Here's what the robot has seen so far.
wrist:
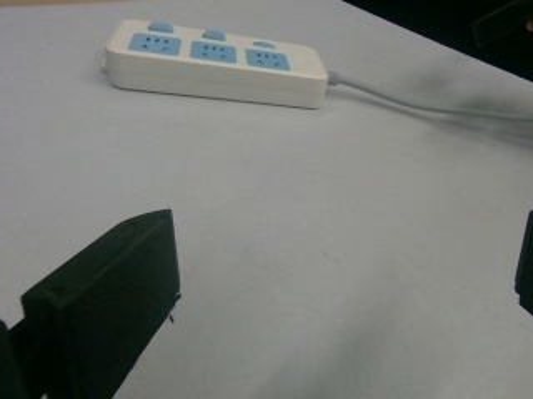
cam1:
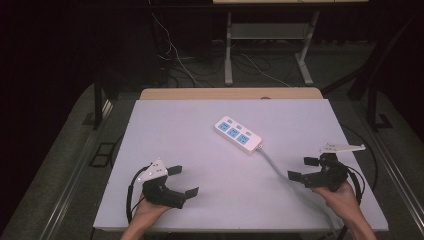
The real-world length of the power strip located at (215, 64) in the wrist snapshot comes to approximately 16.2 centimetres.
